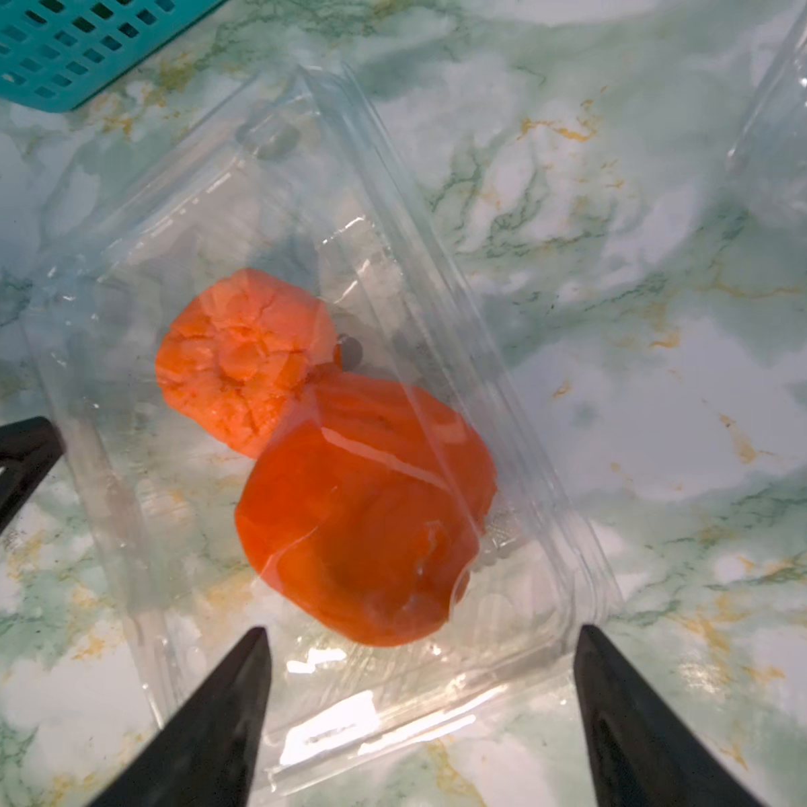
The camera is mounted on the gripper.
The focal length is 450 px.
Q1. The teal basket seen at x=33, y=52 closer than 40 cm to the fingertips?
A1. yep

Q2. please estimate depth for the container seen at x=284, y=191
In cm, please. Round it.
A2. 20

Q3. For the fingers to point straight at the container seen at x=284, y=191, how much horizontal and vertical travel is needed in cm? Round it. Positive means right and down.
A3. (-6, -7)

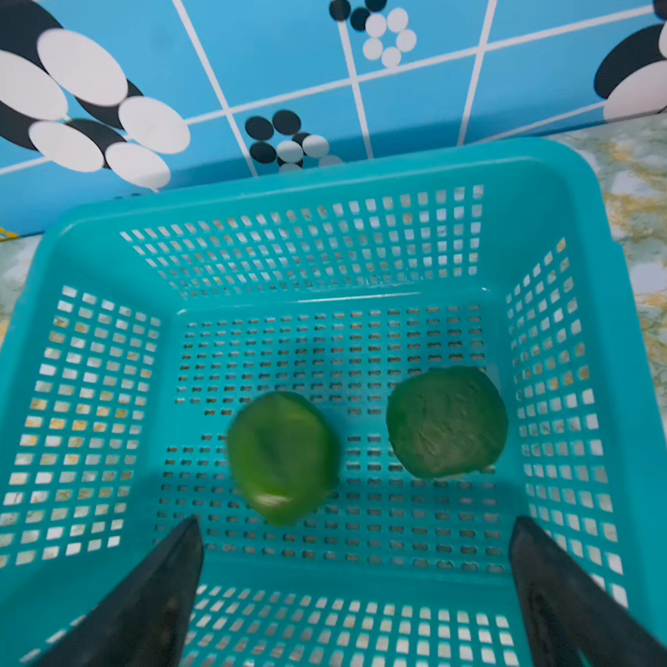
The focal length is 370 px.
Q4. The green fruit seen at x=282, y=441 closer than 20 cm to the fingertips?
A4. yep

Q5. please estimate depth for the teal basket seen at x=319, y=283
In cm, please. Round it.
A5. 30

